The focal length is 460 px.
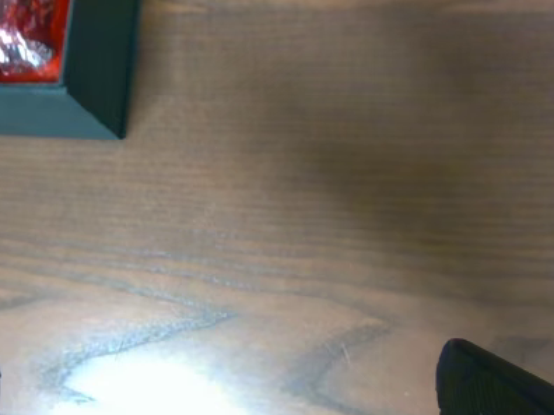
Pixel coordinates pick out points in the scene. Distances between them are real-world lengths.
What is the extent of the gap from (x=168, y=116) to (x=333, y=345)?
0.522ft

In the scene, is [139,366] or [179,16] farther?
[179,16]

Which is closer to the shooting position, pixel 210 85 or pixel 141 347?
pixel 141 347

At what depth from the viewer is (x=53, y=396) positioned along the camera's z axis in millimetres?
238

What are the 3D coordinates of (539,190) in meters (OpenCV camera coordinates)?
(0.137, -0.009, 0.261)

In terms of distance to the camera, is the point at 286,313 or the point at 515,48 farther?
the point at 515,48

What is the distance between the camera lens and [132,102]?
26.5cm

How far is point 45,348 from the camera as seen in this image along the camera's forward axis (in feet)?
0.793

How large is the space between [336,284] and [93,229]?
0.141 m

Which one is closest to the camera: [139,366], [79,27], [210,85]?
[79,27]

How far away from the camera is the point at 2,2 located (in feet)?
0.741

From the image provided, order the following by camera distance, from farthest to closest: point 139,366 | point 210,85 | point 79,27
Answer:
1. point 210,85
2. point 139,366
3. point 79,27

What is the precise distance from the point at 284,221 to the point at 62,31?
161mm

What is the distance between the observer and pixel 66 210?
0.254 meters

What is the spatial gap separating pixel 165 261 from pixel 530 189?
0.658ft

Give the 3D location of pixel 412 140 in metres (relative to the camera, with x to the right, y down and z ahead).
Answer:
(0.073, -0.037, 0.264)

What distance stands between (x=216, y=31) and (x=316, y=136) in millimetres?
89

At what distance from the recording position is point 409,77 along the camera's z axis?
270 millimetres

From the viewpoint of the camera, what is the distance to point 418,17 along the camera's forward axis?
10.86 inches

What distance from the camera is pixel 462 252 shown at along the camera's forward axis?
255 millimetres

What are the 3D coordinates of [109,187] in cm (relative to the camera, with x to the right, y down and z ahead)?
(-9.8, -1.2, 25.7)

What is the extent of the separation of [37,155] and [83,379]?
0.135 meters

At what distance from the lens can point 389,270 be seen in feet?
0.829
